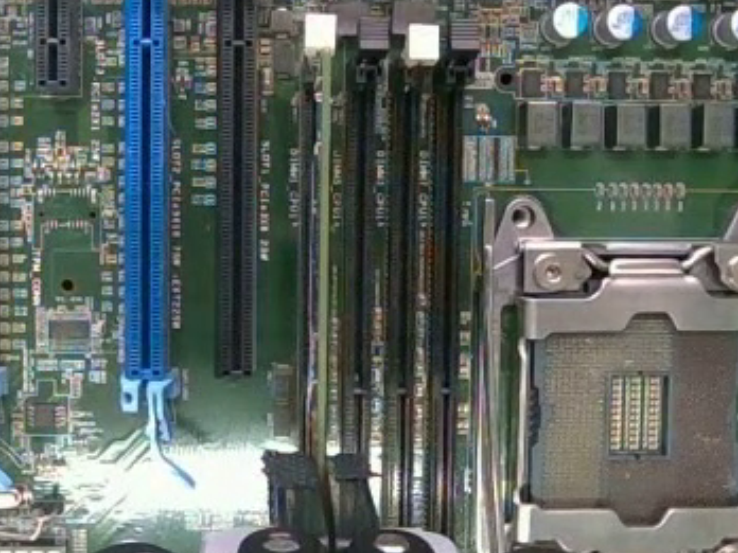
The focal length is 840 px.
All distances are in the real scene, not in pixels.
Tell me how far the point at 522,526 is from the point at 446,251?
6.8cm

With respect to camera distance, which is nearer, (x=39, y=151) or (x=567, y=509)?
(x=39, y=151)

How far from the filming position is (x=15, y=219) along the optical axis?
7.39 inches

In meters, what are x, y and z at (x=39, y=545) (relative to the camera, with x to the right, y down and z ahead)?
(-0.079, 0.064, 0.196)

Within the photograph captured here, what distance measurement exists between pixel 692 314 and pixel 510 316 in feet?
0.137

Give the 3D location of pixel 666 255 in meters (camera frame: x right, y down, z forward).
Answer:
(0.070, -0.005, 0.204)

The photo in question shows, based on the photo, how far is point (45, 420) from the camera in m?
0.194

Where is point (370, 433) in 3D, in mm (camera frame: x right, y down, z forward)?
(0, 37, 202)

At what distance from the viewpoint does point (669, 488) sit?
0.211 m

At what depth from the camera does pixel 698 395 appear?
210 millimetres

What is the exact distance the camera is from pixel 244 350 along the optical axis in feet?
0.638

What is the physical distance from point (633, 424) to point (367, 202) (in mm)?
83

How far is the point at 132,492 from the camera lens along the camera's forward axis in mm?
198

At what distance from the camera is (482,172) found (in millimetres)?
200

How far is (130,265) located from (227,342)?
0.029m

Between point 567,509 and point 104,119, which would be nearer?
point 104,119

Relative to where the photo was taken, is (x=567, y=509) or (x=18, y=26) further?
(x=567, y=509)

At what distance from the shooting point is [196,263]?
194 mm

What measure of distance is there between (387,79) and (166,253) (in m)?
0.065

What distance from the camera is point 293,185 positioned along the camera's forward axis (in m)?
0.195

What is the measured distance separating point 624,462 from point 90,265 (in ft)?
0.444
